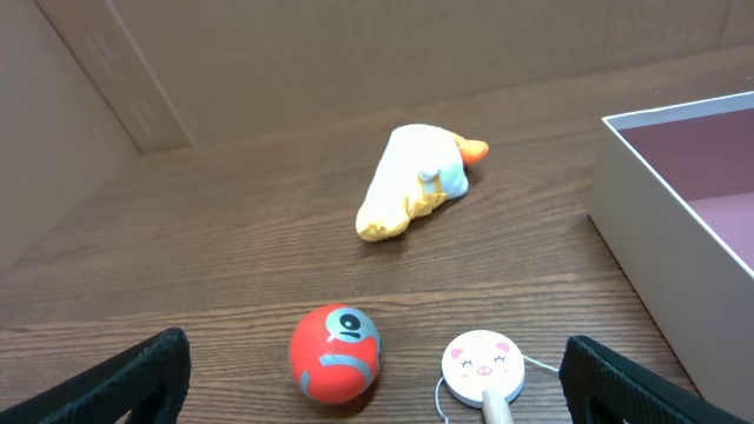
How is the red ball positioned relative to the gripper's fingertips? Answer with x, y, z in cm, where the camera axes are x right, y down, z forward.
(-2.4, 4.1, 12.5)
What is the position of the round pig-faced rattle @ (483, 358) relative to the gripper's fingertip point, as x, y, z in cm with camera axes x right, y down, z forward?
(6.7, 5.8, 14.5)
